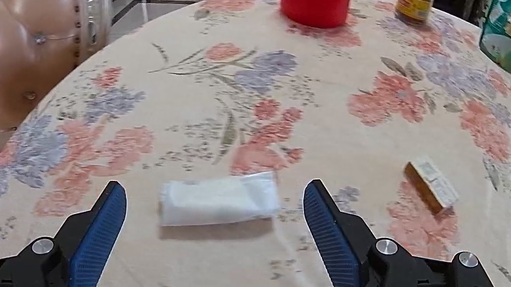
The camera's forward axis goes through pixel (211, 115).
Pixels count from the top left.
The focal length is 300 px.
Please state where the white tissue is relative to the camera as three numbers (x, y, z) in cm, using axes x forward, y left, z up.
(23.2, -1.4, -7.0)

